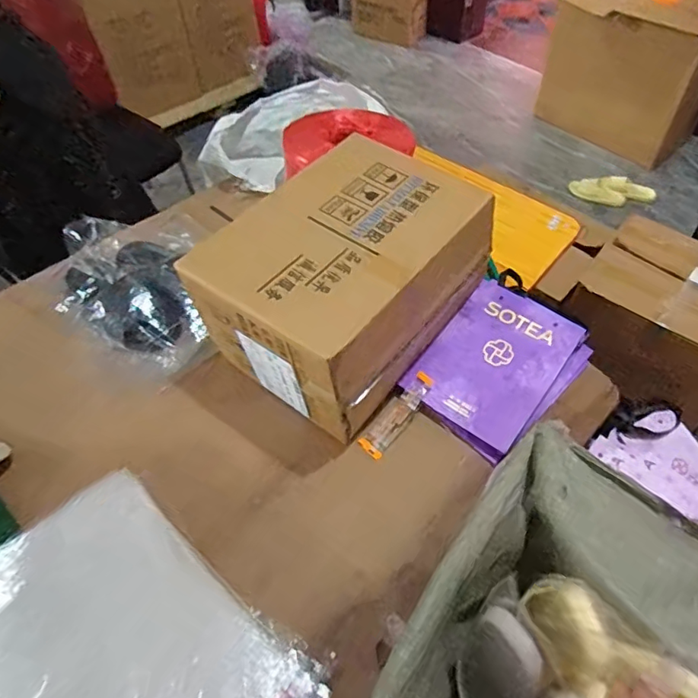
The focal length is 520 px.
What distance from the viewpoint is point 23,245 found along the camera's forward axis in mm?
1318

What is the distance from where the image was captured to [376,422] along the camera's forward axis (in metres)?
0.824

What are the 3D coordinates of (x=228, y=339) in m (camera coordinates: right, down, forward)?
(-0.175, -0.014, 0.813)

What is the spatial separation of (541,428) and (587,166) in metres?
1.715

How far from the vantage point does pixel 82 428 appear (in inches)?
34.88

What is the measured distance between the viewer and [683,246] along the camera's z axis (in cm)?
126.7

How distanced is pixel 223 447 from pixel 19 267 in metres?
0.854

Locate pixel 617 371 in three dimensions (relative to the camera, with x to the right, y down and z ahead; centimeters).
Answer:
(68.4, 5.7, 123.6)

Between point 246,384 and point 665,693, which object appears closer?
point 665,693

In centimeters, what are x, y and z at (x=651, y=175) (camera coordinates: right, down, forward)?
(127.3, -73.0, 201.7)

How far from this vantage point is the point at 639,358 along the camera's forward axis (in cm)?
120.1

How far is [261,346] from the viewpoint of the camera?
2.423 feet

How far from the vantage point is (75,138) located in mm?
1339

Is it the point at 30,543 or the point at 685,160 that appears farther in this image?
the point at 685,160

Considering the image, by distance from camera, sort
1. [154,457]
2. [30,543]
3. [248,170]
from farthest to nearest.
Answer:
[248,170], [154,457], [30,543]

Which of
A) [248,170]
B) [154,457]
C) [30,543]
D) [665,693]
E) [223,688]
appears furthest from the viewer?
[248,170]

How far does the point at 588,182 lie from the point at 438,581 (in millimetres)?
1824

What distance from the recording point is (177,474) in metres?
0.806

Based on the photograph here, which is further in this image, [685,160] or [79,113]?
[685,160]

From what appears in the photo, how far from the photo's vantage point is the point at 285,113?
1.278 metres

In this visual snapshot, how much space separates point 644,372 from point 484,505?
785 millimetres

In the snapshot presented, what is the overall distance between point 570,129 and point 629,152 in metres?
0.285

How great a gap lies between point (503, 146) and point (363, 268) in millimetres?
2066
